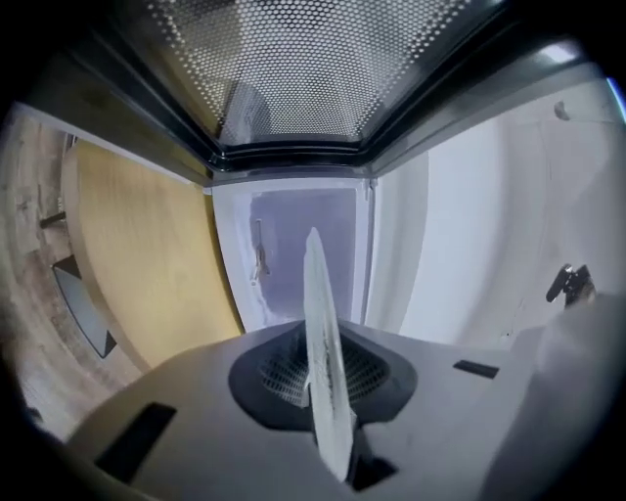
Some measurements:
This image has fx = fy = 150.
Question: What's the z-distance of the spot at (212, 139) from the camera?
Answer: ~8.8 cm

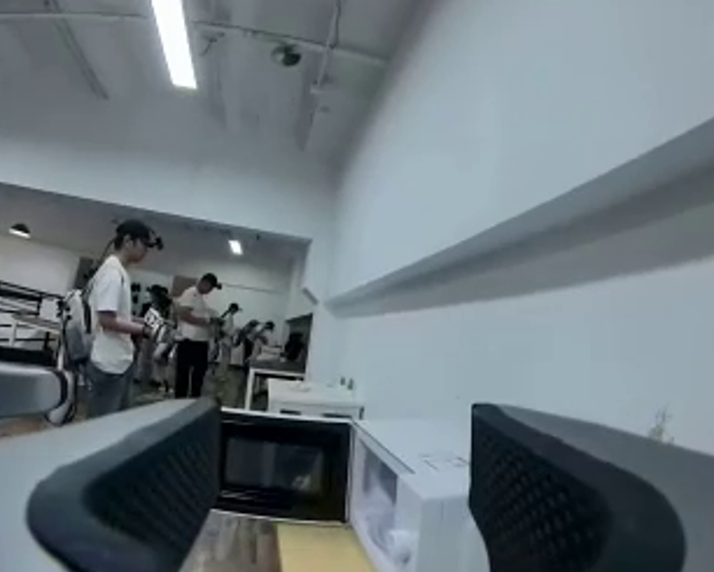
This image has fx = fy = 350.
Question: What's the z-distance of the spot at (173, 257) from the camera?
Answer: ~480.2 cm

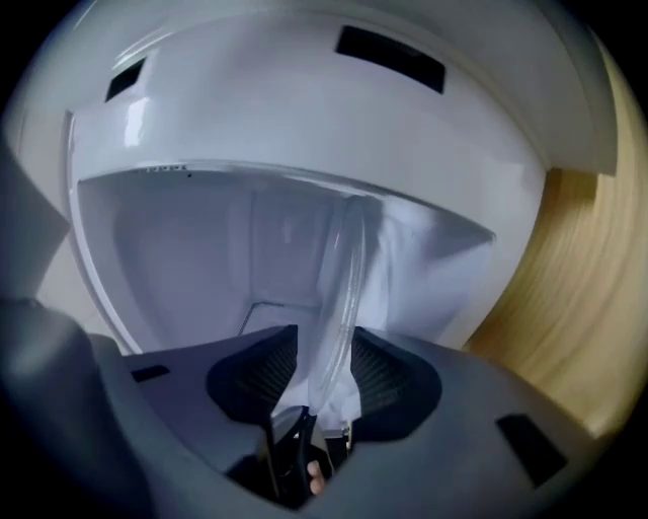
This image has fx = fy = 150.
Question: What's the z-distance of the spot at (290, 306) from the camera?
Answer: ~37.1 cm

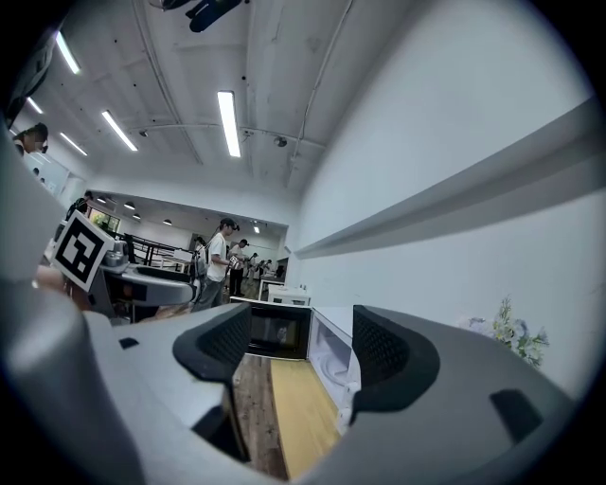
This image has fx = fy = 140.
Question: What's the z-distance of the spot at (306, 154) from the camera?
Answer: ~233.9 cm

